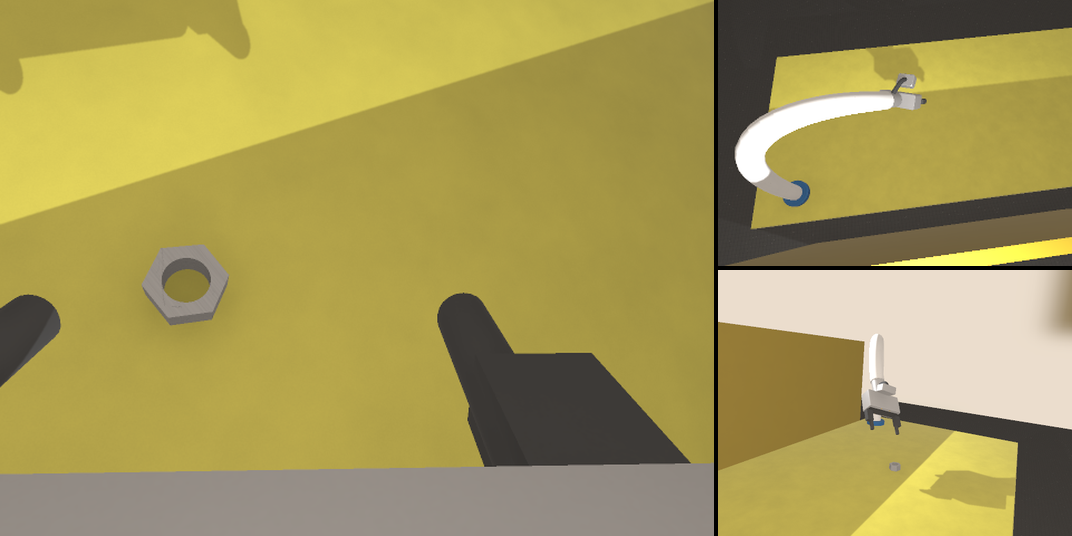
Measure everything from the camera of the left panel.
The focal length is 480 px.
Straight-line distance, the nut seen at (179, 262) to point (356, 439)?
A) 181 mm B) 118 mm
B)

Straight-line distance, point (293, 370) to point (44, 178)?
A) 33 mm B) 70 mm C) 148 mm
C)

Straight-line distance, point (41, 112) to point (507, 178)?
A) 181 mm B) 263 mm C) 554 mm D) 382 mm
B)

